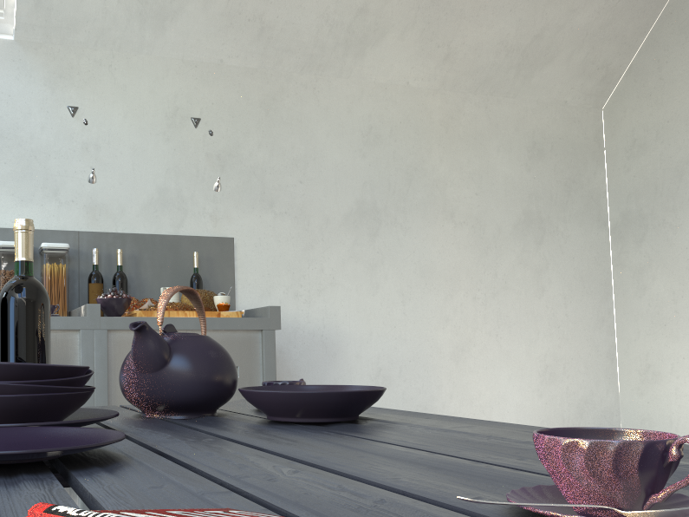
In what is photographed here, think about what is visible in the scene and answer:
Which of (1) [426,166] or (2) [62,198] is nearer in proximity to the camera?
(2) [62,198]

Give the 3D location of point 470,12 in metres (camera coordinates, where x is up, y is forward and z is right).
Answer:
(1.27, 4.19, 0.65)

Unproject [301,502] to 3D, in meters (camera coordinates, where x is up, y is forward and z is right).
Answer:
(-0.17, 0.52, -0.03)

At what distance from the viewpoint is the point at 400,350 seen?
4.12 meters

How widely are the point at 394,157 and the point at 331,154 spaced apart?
0.38 m

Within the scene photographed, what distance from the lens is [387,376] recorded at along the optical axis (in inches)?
160

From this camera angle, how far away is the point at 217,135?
378cm

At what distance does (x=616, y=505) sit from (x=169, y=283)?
3247mm

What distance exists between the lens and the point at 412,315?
418 cm

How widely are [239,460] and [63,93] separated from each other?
3.11 metres

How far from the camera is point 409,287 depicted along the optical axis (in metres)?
4.19

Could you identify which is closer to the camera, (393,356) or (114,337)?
(114,337)

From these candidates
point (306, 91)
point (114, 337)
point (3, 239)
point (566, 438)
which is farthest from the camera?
point (306, 91)

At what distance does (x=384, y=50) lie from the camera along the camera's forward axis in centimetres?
415

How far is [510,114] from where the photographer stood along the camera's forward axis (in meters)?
4.66

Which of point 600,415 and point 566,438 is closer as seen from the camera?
point 566,438

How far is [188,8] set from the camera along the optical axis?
3.59m

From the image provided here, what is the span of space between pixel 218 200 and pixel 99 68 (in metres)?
0.85

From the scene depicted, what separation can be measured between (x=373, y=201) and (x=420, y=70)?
2.55 ft

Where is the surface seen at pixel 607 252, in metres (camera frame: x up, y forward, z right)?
(0.03, 4.87, 1.55)

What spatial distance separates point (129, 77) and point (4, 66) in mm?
583

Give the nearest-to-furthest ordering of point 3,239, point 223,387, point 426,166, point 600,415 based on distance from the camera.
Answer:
point 223,387 → point 3,239 → point 426,166 → point 600,415

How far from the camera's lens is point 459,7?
4.15 meters
